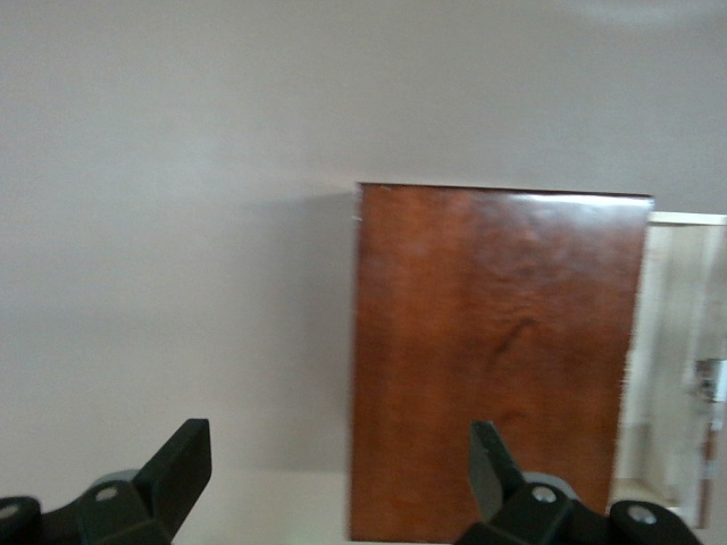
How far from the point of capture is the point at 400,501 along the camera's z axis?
1.382 feet

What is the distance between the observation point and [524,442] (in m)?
0.412

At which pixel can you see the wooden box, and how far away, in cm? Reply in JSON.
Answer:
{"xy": [492, 352], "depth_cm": 39.9}

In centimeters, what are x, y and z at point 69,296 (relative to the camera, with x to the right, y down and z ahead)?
(-41.0, 2.7, 60.2)

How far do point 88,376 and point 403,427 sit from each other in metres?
0.479

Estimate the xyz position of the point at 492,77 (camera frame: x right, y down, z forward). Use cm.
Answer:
(16.1, -25.7, 56.3)

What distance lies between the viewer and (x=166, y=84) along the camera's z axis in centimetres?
56.1

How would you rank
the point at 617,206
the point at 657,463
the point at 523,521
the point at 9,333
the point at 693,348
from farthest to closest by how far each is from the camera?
the point at 9,333
the point at 657,463
the point at 693,348
the point at 617,206
the point at 523,521

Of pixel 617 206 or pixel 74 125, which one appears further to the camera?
pixel 74 125

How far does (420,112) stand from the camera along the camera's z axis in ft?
1.868

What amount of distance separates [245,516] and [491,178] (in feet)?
1.980

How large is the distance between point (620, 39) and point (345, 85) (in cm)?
35.7

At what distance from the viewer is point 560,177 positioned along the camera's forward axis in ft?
1.917

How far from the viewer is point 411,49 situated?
0.557m

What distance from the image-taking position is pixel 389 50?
0.557m

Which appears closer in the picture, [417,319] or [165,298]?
[417,319]

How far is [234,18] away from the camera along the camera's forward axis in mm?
550

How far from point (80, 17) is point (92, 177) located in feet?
0.645
